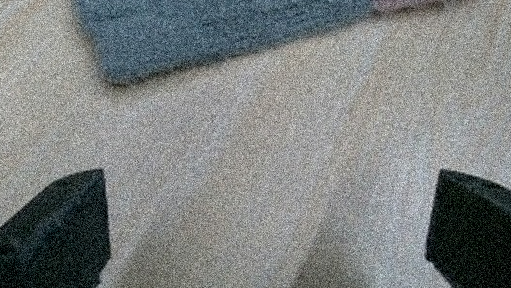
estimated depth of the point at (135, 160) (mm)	127
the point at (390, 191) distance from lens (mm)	134
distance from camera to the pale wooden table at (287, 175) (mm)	132
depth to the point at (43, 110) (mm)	130
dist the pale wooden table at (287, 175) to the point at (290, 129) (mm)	17
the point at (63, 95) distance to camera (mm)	134
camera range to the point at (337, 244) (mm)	124
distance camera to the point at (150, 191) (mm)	123
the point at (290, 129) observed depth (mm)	139
